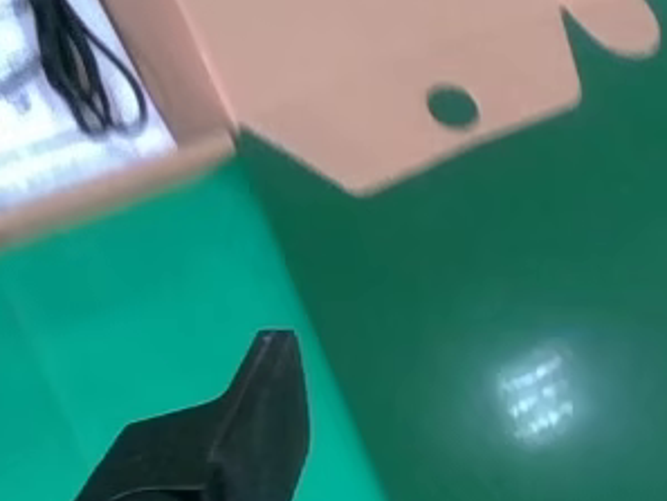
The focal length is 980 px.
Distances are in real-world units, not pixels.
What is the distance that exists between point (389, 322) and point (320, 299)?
30 millimetres

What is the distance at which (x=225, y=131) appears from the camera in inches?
15.66

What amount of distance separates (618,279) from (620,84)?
0.100 metres

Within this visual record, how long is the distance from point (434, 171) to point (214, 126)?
9.1 centimetres

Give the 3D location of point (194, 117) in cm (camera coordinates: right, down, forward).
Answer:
(-5.2, -5.2, 40.9)

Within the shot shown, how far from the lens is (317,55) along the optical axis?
40.9 cm

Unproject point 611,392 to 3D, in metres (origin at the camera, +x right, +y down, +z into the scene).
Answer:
(0.128, 0.065, 0.436)

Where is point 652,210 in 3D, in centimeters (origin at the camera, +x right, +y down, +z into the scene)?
(15.7, -2.1, 46.8)

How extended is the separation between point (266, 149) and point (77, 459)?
0.450 ft

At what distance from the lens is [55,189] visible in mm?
394

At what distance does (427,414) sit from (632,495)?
11.1 cm

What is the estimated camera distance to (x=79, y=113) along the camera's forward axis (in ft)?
1.366

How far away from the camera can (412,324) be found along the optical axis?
406mm

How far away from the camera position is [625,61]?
0.481 m

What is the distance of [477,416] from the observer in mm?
408

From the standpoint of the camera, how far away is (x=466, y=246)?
42.1 centimetres

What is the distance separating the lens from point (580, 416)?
0.426m

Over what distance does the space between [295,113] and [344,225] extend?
0.158ft
